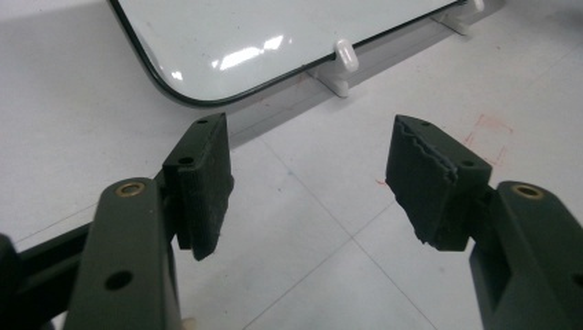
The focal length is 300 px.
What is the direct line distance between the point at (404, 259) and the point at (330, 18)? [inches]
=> Just about 6.1 in.
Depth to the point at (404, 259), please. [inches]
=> The depth is 6.1 in.
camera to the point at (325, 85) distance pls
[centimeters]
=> About 22.6 cm.
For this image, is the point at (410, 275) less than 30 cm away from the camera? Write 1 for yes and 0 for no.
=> 1
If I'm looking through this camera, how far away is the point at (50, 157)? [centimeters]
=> The depth is 16.4 cm.
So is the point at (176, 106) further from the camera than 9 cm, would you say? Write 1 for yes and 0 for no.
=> 1
